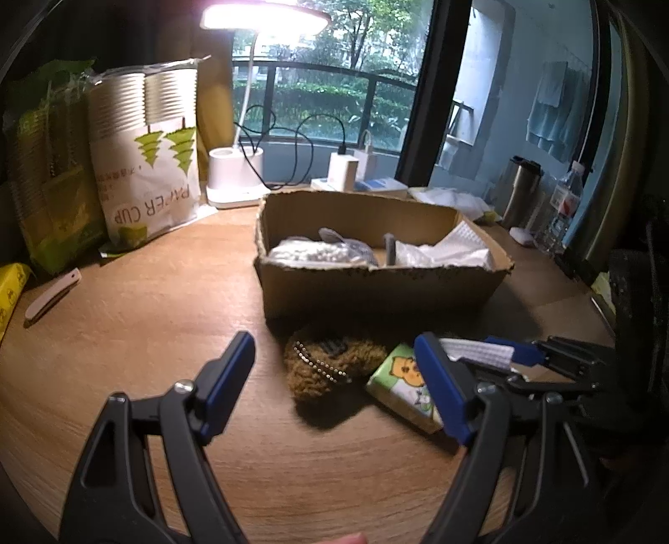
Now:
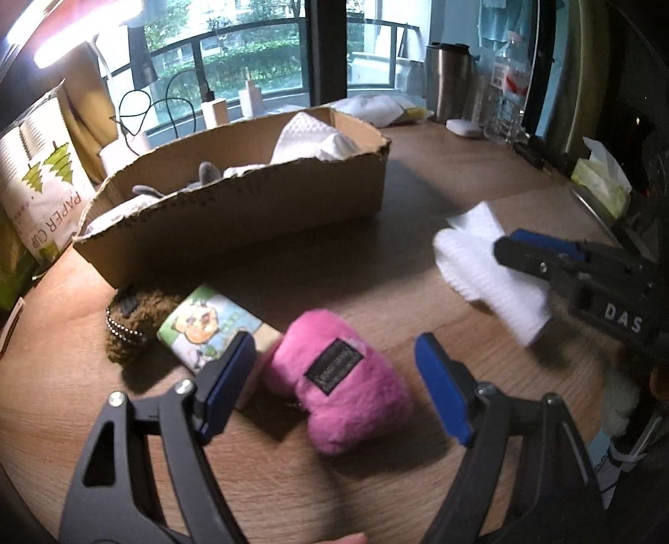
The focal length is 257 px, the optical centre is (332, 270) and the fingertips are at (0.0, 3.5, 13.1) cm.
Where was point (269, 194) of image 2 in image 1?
[449, 284]
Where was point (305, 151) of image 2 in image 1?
[466, 255]
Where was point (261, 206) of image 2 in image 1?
[440, 289]
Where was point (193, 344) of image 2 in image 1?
[413, 386]
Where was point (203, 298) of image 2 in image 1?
[409, 353]
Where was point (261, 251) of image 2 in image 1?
[416, 318]
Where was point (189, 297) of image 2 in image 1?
[396, 350]
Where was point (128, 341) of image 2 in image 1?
[333, 380]
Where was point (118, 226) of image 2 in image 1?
[340, 271]
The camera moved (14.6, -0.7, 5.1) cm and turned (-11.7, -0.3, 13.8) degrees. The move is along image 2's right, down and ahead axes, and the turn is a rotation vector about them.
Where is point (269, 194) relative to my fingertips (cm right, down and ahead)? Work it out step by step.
Match in image 1: (449, 284)
Lens distortion: too large to triangulate
Estimated depth: about 16.1 cm
Right of the camera: about -4.2 cm
Down from the camera: about -5.0 cm
From the fingertips = (right, down, depth) - fingertips = (-4.2, -5.0, 16.1) - (0.0, 3.5, 13.1) = (-4.2, -8.5, 3.0) cm
Would closing now pinch that exact spot? no
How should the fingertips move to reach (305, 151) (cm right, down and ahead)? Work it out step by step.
Match in image 1: (466, 255)
Lens distortion: too large to triangulate
Estimated depth: about 18.2 cm
Right of the camera: about -2.1 cm
Down from the camera: about -9.1 cm
From the fingertips = (right, down, depth) - fingertips = (-2.1, -9.1, 18.2) - (0.0, 3.5, 13.1) = (-2.1, -12.6, 5.1) cm
Would closing now pinch that exact spot? no
